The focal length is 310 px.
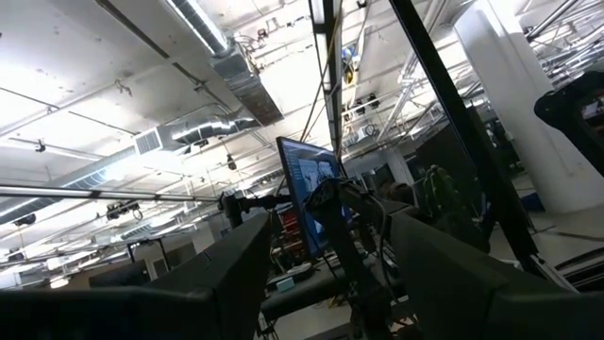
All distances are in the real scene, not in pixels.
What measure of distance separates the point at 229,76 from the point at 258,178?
8.185 ft

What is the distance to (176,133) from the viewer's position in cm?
355.1

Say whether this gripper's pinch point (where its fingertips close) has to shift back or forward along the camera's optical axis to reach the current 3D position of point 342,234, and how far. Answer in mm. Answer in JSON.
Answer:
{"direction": "forward", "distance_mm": 601}

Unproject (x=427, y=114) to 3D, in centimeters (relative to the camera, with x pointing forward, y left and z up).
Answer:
(488.7, -196.2, 93.2)

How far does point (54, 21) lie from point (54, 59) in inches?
14.12

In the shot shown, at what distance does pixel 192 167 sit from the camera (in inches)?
191.61

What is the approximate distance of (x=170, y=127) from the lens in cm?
355.3

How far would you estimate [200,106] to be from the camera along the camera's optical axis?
12.220 ft

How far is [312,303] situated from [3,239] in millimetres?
5138

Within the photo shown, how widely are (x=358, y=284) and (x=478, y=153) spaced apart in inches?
15.55

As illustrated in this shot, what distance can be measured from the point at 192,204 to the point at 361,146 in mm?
3030

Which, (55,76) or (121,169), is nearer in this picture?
(55,76)

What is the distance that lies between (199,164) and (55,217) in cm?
212.8

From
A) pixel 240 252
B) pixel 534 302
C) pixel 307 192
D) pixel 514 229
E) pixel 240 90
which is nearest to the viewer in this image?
pixel 534 302

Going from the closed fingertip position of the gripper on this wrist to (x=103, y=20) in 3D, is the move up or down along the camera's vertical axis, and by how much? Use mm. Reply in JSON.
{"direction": "up", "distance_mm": 1112}

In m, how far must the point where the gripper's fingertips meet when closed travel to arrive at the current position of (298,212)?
0.880

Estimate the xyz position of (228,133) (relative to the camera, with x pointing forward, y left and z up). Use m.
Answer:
(3.838, 0.952, 0.492)

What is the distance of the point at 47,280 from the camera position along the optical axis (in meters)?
4.373

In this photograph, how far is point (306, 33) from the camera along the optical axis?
3.168 m

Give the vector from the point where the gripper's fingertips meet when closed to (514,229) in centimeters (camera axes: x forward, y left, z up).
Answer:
(53.5, -43.8, -10.1)

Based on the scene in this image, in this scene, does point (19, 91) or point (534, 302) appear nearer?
point (534, 302)

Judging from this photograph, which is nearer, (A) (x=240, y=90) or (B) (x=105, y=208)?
(A) (x=240, y=90)

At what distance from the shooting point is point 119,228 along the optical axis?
187.48 inches

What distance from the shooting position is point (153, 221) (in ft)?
16.062

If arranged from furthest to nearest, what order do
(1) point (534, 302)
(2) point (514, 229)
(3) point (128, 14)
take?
(3) point (128, 14) > (2) point (514, 229) > (1) point (534, 302)

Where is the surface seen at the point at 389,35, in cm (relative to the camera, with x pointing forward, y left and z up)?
(369.0, -102.6, 166.7)

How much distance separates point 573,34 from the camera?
169.02 inches
